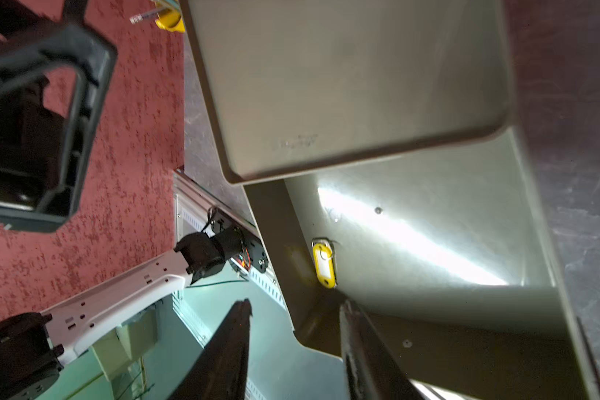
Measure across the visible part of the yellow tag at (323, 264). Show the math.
Physical size ~ 5.4 cm
Opposite edges: (321, 239), (326, 287)
Size in pixels = sqrt((326 - 321)**2 + (287 - 239)**2) = 48 px
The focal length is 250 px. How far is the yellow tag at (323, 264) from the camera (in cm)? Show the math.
Depth = focal length * physical size / size in pixels = 250 * 5.4 / 48 = 28.1 cm
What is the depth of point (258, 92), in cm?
18.5
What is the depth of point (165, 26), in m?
0.41
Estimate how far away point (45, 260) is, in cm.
58.1
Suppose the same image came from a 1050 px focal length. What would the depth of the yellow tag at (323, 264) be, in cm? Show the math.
Depth = focal length * physical size / size in pixels = 1050 * 5.4 / 48 = 118.1 cm
